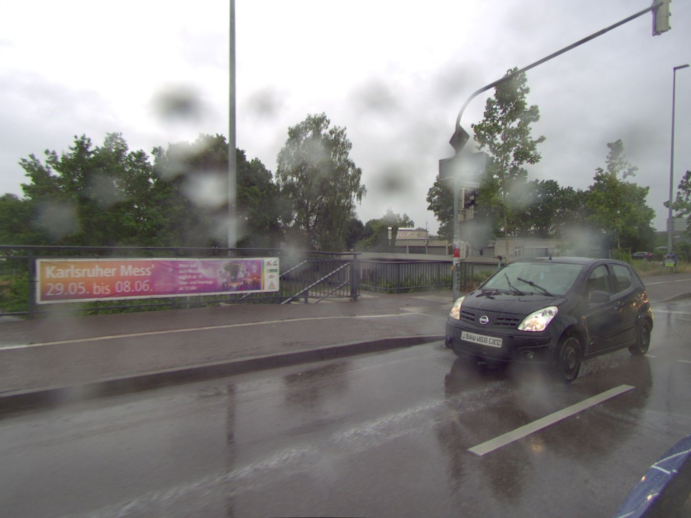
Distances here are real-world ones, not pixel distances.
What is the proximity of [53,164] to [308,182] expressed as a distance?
21540 millimetres

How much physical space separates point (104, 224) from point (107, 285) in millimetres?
24602

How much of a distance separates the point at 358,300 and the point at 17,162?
100 ft

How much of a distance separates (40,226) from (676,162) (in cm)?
4175

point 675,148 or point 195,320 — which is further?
point 675,148

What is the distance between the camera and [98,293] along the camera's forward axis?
26.4 feet

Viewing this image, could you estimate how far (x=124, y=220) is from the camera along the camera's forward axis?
2927cm

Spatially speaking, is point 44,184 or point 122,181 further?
point 122,181

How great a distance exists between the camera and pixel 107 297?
816cm

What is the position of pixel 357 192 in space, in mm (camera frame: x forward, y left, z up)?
(42739, -1154, 6382)

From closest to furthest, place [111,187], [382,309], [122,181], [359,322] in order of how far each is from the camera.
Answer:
[359,322] → [382,309] → [122,181] → [111,187]

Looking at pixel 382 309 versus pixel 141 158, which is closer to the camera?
pixel 382 309

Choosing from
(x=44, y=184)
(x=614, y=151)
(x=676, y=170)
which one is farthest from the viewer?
(x=44, y=184)

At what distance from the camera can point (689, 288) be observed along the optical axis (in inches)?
644

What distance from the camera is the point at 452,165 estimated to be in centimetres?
1290

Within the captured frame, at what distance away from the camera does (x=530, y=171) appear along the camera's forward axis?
18656 millimetres

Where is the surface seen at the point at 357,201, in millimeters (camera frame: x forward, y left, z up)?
(42355, -1134, 5450)

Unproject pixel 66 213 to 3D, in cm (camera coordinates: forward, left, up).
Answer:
(2925, 1976, 311)

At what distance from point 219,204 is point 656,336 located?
107ft

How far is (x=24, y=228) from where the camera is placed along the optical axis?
30.3 metres

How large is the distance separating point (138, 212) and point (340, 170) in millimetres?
18315

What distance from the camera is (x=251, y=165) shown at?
40.2 m

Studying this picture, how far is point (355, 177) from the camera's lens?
42.5 meters
